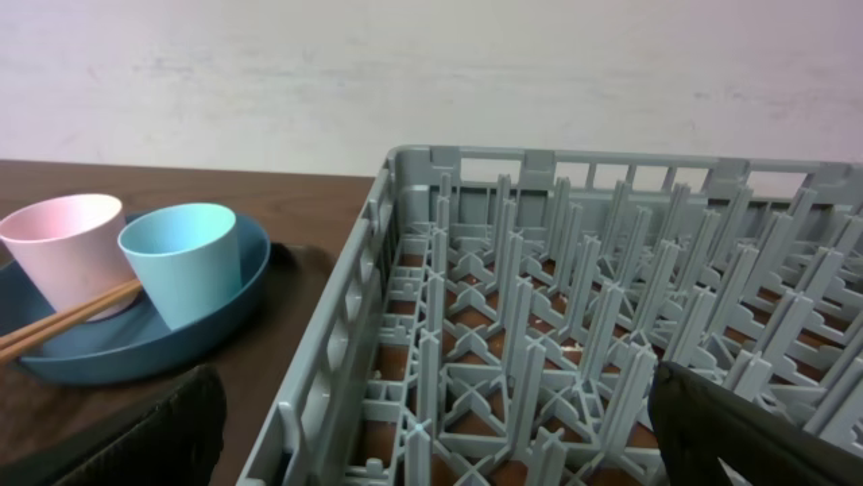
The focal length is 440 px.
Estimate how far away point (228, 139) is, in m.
0.612
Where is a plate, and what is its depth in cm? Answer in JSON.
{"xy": [142, 346], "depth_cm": 27.4}
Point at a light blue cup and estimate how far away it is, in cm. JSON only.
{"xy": [186, 263], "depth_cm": 28.6}
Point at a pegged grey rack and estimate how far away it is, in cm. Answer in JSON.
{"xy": [519, 288], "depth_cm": 26.4}
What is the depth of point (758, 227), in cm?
43.2
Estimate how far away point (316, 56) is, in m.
0.545
